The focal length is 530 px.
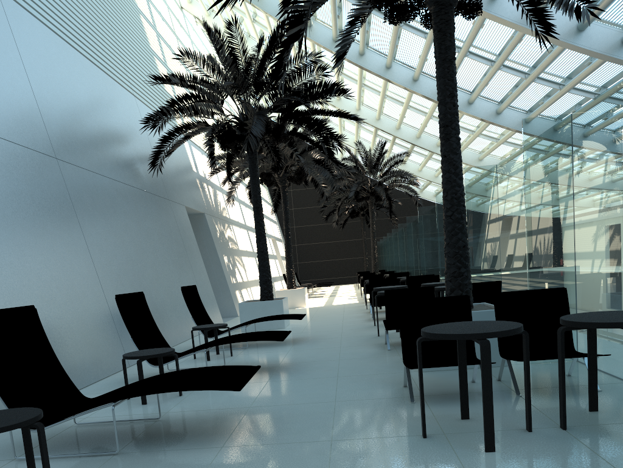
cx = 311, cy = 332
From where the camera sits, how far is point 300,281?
36.9 meters

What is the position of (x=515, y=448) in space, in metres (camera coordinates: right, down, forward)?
(1.32, 0.75, 3.45)

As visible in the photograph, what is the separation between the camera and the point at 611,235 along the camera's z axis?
4934 mm

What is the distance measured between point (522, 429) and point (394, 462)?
1066 millimetres

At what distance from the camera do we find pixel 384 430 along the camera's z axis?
159 inches

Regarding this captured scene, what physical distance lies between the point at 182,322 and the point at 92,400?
6.53 metres

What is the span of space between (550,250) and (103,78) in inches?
377

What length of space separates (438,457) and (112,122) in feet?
33.0

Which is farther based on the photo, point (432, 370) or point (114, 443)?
point (432, 370)

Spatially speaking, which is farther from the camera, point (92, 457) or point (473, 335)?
point (92, 457)

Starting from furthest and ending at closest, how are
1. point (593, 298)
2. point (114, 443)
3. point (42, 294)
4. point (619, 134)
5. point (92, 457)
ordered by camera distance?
point (42, 294)
point (593, 298)
point (619, 134)
point (114, 443)
point (92, 457)

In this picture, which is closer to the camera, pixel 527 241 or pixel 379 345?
pixel 527 241

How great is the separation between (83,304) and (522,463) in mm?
6252

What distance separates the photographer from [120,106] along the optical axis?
11.4 metres

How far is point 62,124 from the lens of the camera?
845cm

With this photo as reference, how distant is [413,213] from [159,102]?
23.9 metres

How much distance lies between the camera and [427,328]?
383 cm

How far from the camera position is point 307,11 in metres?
5.24

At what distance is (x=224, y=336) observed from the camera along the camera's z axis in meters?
11.4

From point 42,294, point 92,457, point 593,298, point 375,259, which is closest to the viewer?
point 92,457

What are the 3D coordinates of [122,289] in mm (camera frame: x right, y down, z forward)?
(-3131, -713, 8791)

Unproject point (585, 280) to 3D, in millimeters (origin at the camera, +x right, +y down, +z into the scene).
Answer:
(2862, -545, 5539)

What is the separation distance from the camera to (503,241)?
8.33m
